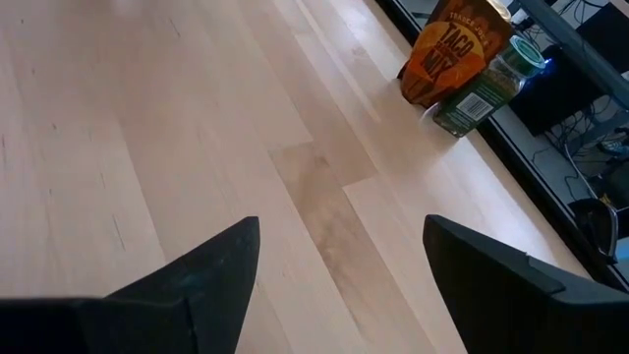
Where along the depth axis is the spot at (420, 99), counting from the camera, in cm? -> 36.8 cm.
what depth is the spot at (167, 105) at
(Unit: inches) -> 9.4 in.
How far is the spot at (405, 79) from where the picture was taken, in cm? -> 37.1 cm.
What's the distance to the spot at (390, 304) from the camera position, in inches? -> 9.0 in.
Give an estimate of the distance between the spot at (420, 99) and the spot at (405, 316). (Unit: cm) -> 24.1 cm.
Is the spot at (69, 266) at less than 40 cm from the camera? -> Yes.
